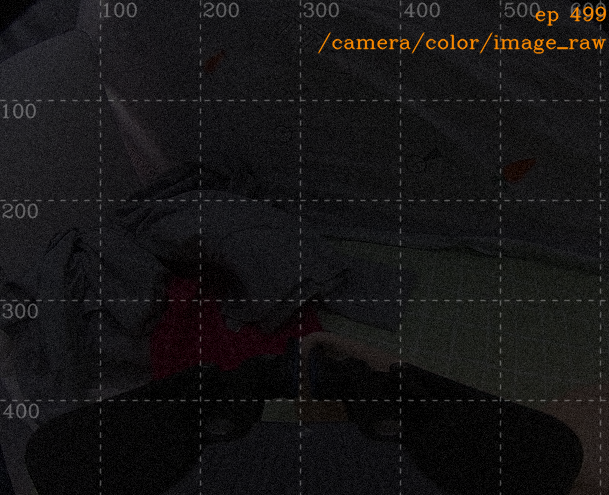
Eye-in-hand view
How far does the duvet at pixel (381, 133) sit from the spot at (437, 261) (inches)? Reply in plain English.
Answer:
approx 7.0 inches
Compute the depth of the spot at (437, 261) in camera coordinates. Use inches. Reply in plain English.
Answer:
Approximately 13.6 inches.
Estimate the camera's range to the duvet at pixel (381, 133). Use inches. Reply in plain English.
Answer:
About 12.3 inches from the camera.
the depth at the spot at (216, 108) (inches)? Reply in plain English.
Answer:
It's 15.8 inches away.
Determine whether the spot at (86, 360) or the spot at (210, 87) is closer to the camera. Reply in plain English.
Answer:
It's the spot at (86, 360).
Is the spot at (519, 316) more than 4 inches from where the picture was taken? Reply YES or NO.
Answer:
YES
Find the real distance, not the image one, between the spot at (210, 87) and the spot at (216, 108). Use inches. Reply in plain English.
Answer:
Roughly 1.6 inches in a straight line.
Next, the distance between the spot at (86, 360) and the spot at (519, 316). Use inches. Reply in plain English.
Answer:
Around 18.8 inches, point to point.
